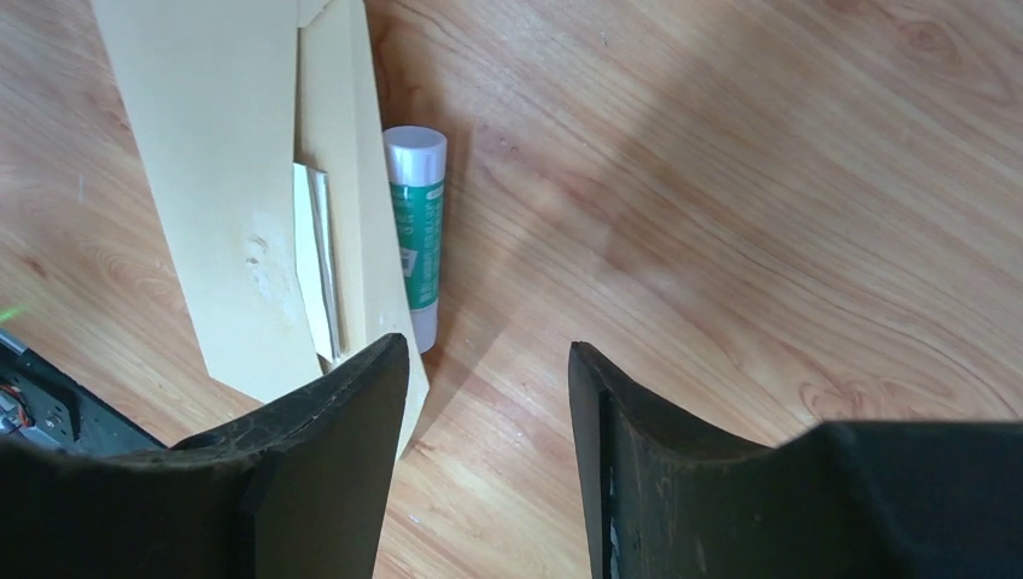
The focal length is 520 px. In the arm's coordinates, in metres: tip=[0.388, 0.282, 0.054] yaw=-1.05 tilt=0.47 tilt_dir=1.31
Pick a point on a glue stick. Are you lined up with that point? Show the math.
Glue stick: at (416, 145)
Going straight down, the gripper lands at: (527, 283)
Offset right in the picture: about -0.028 m
Offset up in the picture: about 0.050 m
Picture right, in the arm's axes = (cos(yaw), sin(yaw)) = (cos(-1.05), sin(-1.05)) = (0.498, -0.867)
Picture up, in the arm's axes = (-sin(yaw), cos(yaw)) = (0.867, 0.498)
Move = offset right * picture right + offset up * picture up = -0.028 * (0.498, -0.867) + 0.050 * (0.867, 0.498) = (0.029, 0.049) m
Target = tip + move = (0.388, 0.282) + (0.029, 0.049) = (0.417, 0.331) m
Length of the move = sqrt(0.029^2 + 0.049^2) = 0.057 m
Lined up (within 0.02 m)? 0.057 >= 0.02, so no
